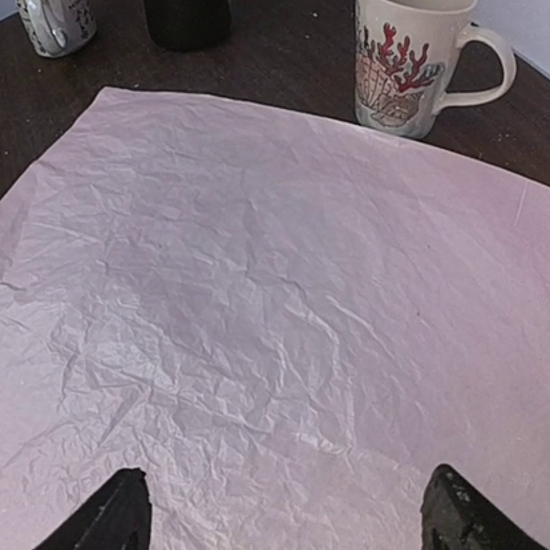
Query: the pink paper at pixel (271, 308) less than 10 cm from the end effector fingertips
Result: No.
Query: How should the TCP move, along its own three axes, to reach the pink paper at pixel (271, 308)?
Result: 0.6 cm to the left, 6.9 cm down and 19.9 cm forward.
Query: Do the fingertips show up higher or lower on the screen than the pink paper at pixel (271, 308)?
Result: Lower.
